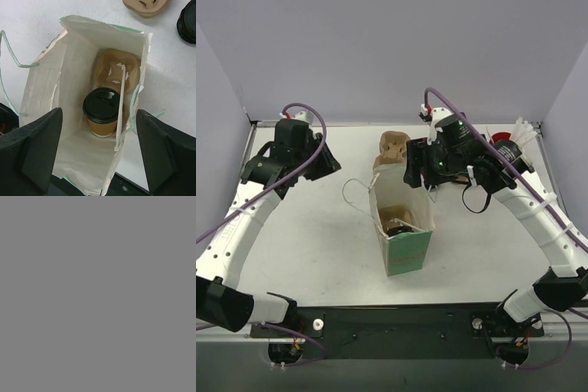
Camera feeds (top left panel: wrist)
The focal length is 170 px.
How far ahead of your fingertips is the open green paper bag near <46, 86>, counting only the way the gripper faces, in cm? approx. 9.0 centimetres
Advance the TCP 5 centimetres along its approach direction: would it remain short of the takeout coffee near <102, 106>? Yes or no? yes
How far must the jaws travel forward to reach the level of the thin white stick near <121, 91>, in cm? approx. 16.5 centimetres
